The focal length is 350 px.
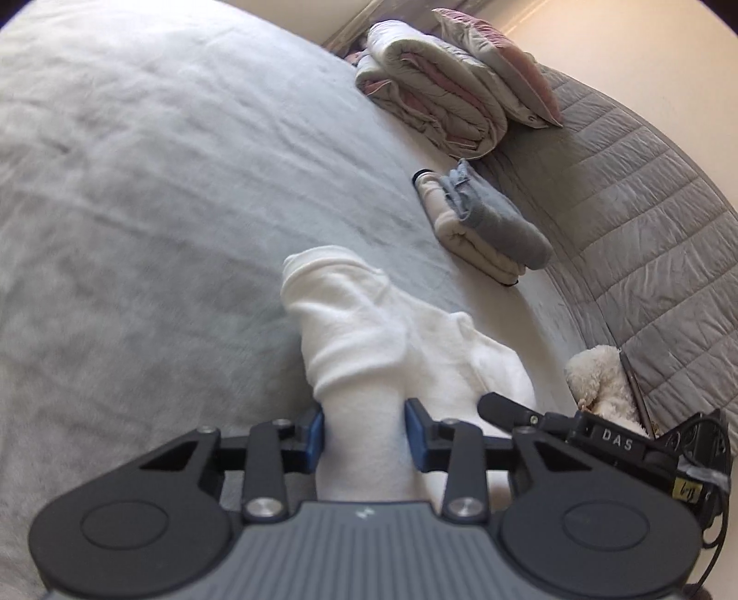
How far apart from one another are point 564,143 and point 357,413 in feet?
4.08

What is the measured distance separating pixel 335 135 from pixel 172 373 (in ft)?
1.52

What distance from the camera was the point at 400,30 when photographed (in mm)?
842

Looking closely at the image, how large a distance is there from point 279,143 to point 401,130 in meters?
0.58

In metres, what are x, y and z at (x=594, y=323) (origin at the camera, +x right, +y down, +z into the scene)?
(0.564, -0.003, 0.711)

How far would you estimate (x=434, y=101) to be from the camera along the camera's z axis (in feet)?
2.93

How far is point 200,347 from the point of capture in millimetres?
164

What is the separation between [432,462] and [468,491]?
3.6 cm

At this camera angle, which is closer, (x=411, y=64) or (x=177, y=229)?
(x=177, y=229)

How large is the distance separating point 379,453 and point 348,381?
33 millimetres

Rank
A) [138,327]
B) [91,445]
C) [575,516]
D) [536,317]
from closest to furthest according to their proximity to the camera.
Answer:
[575,516]
[91,445]
[138,327]
[536,317]

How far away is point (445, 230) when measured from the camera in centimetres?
46.6

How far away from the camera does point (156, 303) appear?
158mm

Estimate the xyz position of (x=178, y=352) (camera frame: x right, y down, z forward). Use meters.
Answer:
(-0.092, 0.014, 0.152)

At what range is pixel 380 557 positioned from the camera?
4.8cm

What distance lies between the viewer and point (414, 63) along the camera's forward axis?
30.92 inches

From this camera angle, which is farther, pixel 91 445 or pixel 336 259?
pixel 336 259

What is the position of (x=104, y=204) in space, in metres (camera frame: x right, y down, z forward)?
(-0.163, -0.075, 0.160)

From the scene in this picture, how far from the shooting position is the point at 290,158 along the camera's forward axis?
343 millimetres

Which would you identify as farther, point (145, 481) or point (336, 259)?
point (336, 259)

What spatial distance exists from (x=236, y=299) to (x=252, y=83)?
1.415ft

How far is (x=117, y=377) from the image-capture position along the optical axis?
123 millimetres

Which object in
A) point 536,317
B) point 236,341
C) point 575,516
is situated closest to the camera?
point 575,516
